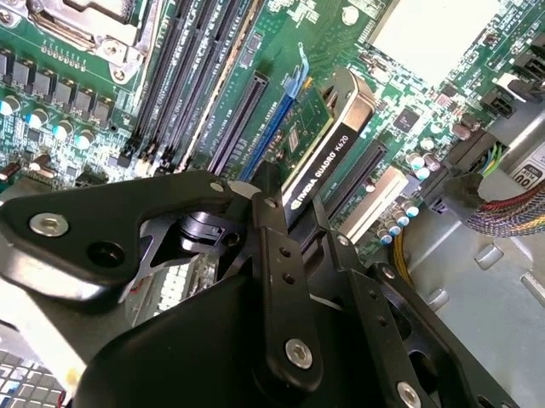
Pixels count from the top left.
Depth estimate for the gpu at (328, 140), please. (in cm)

13

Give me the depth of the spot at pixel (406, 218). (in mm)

225

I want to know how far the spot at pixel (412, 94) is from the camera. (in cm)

19

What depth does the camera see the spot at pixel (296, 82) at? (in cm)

18

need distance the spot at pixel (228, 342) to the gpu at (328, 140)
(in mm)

84

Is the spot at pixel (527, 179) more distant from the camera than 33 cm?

Nope

